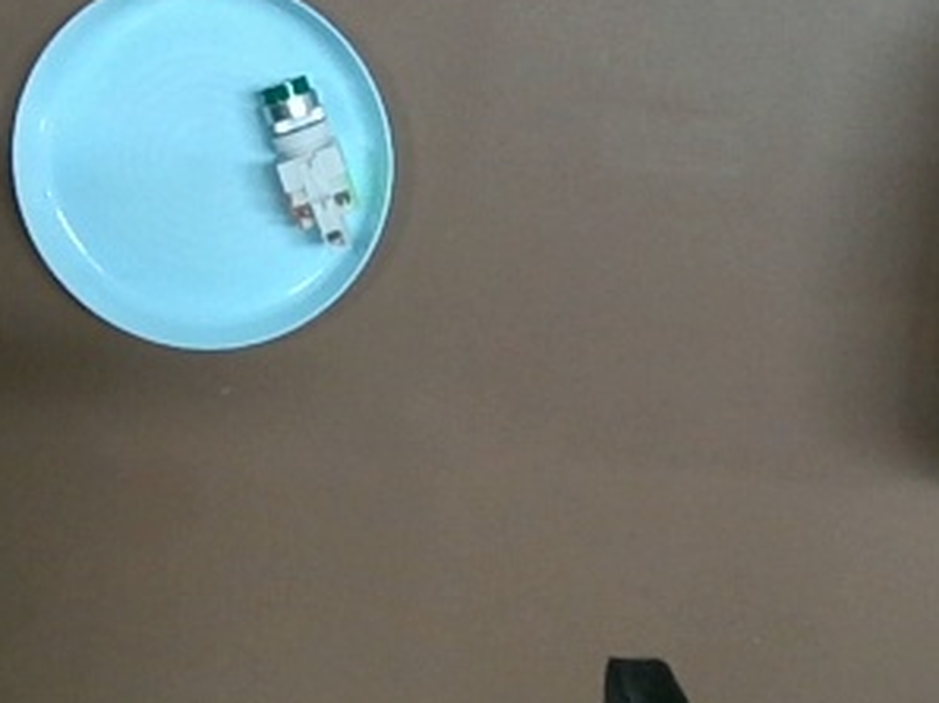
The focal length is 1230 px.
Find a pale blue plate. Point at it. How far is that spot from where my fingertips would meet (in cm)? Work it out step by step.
Where the fingertips would meet: at (252, 693), depth ≈ 16.4 cm
Pale blue plate: at (140, 146), depth ≈ 60.0 cm
Forward = object depth − fingertip depth = 60.0 − 16.4 = 43.6 cm
Right of the fingertips ≈ -8.2 cm
Down from the fingertips ≈ -10.4 cm
Straight-line distance = √(forward² + right² + down²) = √(43.6² + (-8.2)² + (-10.4)²) = 45.6 cm
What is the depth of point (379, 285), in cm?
61.3
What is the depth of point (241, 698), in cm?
66.8
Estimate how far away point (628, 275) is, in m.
0.61
